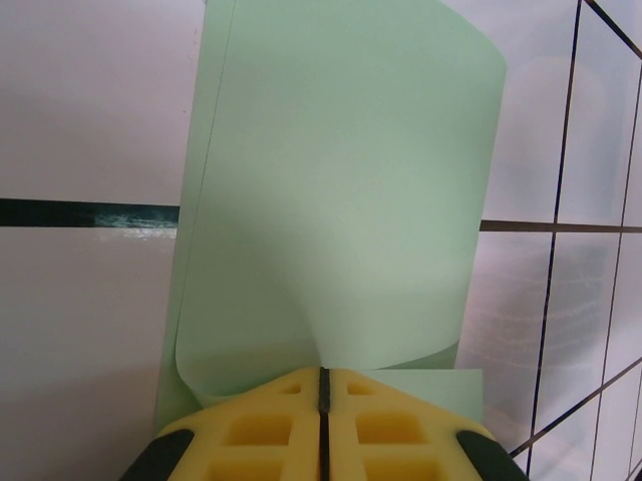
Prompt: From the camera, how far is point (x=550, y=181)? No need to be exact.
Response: Close to 17 cm.

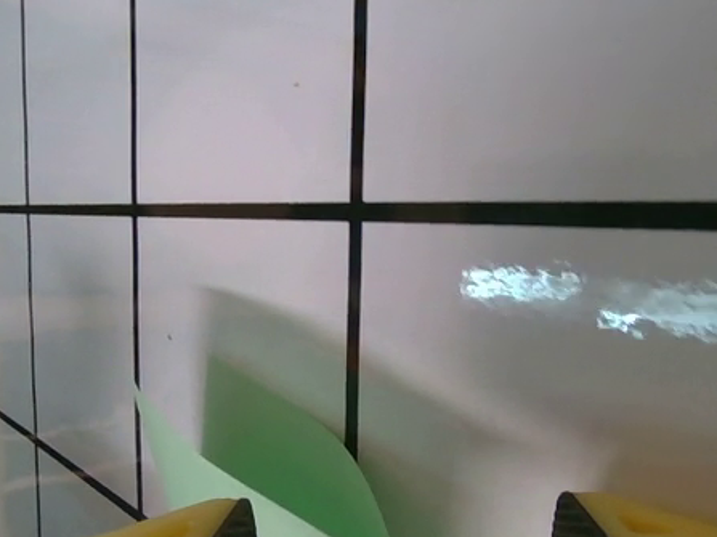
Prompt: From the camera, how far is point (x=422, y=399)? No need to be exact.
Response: Close to 12 cm.

